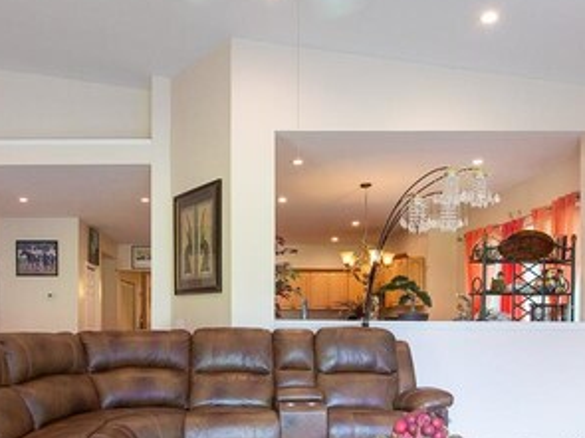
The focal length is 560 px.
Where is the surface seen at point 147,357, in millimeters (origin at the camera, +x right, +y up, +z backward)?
(-1077, -1031, -3948)

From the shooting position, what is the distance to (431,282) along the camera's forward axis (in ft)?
29.9

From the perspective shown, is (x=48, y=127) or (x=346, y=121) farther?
(x=48, y=127)

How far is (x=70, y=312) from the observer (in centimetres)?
805

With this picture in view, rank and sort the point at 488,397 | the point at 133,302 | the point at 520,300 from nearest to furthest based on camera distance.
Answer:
the point at 488,397 < the point at 520,300 < the point at 133,302

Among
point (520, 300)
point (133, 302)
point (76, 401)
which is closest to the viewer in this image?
point (76, 401)

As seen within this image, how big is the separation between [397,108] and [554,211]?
2383mm

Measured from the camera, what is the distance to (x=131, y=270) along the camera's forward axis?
11338 millimetres

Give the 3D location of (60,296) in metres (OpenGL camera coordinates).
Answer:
(-3.54, -1.18, -8.08)

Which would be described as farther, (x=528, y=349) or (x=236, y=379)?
(x=528, y=349)

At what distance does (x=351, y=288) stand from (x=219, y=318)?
712 cm

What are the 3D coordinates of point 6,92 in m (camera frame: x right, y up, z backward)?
(-3.18, 1.39, -6.12)

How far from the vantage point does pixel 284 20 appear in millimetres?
4664

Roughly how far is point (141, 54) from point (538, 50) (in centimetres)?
336

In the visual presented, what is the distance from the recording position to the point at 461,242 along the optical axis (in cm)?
881

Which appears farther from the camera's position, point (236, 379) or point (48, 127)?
point (48, 127)

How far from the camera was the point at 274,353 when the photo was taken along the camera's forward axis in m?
4.07

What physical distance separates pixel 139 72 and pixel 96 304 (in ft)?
16.0

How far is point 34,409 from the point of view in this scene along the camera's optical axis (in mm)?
2987

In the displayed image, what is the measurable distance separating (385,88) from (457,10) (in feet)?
3.09

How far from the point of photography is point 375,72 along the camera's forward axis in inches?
201

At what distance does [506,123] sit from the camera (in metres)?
5.11

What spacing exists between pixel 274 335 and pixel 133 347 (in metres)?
1.06
